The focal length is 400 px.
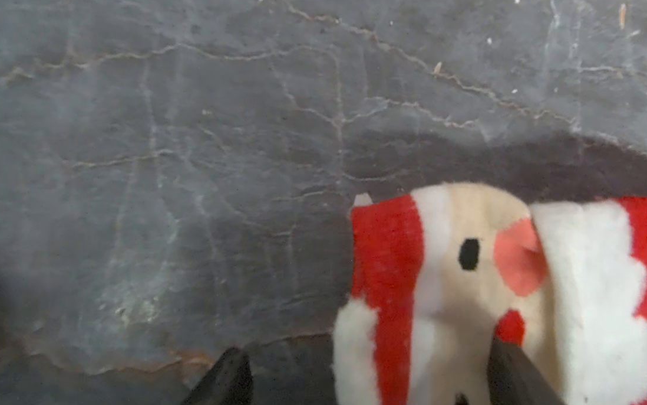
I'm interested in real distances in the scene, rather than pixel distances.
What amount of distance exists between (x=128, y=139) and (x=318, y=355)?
6.9 cm

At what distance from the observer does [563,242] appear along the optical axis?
9.1 cm

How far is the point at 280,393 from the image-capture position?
0.364 feet

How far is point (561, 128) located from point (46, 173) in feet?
0.44

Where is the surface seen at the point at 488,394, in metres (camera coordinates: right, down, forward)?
(0.038, 0.040, 0.092)

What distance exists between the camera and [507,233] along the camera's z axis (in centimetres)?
9.2

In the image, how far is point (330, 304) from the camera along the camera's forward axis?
0.359 ft

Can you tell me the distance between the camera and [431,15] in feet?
0.33

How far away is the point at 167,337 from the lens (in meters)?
0.10

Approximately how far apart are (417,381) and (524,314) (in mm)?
29

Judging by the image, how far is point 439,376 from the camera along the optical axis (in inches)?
3.56

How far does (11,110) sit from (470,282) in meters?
0.11

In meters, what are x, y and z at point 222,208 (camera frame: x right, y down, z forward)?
(-0.024, 0.001, 0.103)

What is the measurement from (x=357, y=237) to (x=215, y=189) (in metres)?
0.04

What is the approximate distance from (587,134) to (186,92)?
115 mm

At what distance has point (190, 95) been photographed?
98 mm

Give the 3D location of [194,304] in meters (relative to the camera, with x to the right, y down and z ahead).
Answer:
(-0.031, 0.022, 0.105)

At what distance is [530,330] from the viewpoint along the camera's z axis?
0.09 m
